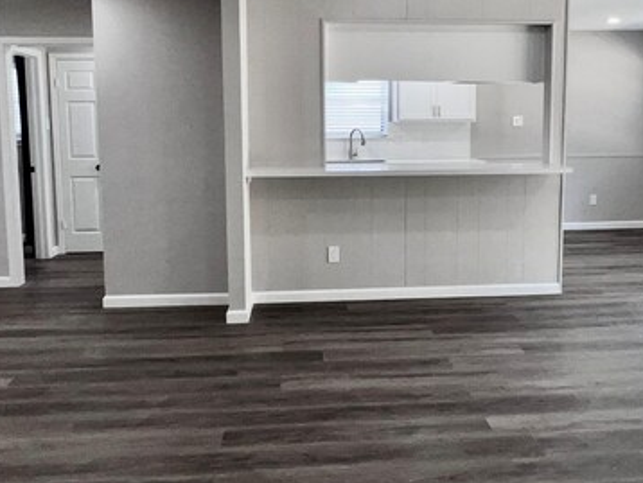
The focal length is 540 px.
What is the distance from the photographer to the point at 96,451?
249 cm

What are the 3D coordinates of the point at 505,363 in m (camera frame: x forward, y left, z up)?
(3.14, -1.05, -0.68)

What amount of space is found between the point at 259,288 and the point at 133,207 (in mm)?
1103

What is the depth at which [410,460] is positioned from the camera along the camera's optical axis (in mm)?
2334

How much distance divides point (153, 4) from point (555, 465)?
12.0 feet

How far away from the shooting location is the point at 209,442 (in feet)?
8.25

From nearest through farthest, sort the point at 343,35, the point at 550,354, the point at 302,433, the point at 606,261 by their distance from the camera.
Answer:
the point at 302,433
the point at 550,354
the point at 343,35
the point at 606,261

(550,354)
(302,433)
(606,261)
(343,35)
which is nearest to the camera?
(302,433)

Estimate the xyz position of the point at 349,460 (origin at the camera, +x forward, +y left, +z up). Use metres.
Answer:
(2.35, -0.12, -0.88)

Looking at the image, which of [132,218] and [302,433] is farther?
[132,218]

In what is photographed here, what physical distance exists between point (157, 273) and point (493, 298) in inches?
101

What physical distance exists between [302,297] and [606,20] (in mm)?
4237

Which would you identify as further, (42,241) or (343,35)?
(42,241)

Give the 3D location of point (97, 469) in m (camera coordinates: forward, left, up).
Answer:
(2.37, 0.89, -0.90)

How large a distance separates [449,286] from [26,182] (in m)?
4.32

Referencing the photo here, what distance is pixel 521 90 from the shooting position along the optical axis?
18.7 ft

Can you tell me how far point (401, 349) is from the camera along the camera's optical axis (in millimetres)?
3360

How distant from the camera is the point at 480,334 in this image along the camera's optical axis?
3537mm

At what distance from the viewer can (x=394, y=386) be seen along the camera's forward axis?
2918 millimetres

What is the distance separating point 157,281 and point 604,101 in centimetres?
539

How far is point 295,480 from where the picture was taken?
2.24 metres

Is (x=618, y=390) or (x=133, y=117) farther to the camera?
(x=133, y=117)

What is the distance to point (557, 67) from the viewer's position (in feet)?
12.6
